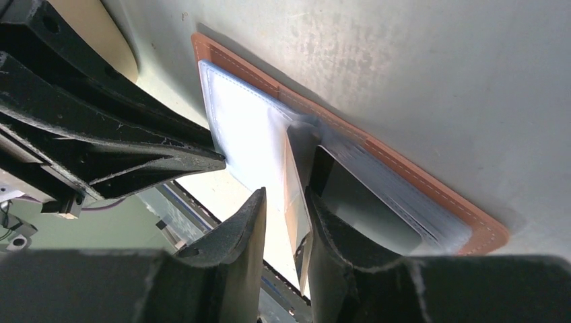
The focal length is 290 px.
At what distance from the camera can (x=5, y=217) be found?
2.676ft

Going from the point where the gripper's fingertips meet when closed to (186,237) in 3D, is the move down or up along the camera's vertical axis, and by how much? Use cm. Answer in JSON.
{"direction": "down", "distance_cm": 18.6}

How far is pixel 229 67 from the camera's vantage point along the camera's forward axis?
0.145m

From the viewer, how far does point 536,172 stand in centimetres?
8.0

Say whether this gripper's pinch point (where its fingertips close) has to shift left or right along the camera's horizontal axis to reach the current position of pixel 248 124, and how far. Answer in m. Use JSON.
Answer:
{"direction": "left", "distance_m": 0.019}

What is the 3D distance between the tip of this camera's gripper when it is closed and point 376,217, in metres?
0.046

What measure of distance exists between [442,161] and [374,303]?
7.0cm

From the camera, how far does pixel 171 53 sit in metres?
0.183

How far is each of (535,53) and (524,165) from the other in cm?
3.2

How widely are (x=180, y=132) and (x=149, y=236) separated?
59.50 inches

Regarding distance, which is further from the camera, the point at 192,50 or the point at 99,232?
the point at 99,232

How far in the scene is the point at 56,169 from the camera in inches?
5.90

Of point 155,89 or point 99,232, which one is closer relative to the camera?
point 155,89

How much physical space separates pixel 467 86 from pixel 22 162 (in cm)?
19.7

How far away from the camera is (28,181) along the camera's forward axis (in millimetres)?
149

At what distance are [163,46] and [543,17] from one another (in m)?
0.187

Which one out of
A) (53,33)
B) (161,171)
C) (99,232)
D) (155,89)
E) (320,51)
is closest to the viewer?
(320,51)

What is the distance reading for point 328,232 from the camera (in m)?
0.089

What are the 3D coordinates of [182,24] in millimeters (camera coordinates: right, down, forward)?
(-56, -73, 153)

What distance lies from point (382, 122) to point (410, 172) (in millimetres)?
22

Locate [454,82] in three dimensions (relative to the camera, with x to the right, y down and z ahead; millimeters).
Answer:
(46, -22, 80)

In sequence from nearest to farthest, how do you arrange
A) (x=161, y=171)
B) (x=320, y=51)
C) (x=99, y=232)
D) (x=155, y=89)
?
(x=320, y=51) < (x=161, y=171) < (x=155, y=89) < (x=99, y=232)

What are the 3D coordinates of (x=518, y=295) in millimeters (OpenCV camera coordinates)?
(24, 14, 30)

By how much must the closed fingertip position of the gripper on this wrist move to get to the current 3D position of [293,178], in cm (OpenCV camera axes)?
(0.4, -0.8, -0.5)

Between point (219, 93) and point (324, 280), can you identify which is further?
point (219, 93)

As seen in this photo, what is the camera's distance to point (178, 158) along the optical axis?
17.8cm

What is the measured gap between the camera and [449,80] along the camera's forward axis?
0.080 meters
